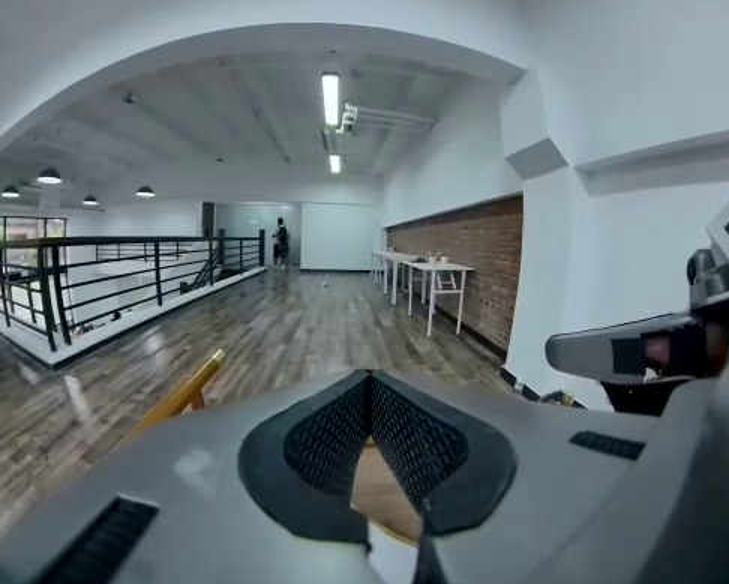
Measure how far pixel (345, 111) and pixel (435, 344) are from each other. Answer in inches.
120.8 inches
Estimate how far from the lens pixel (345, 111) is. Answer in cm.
245.5 centimetres
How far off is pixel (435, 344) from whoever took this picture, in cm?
217.5 centimetres
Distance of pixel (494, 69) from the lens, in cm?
88.3 centimetres
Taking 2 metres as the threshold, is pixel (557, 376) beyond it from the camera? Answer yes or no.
no
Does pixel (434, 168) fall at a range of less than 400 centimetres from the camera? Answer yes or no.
yes
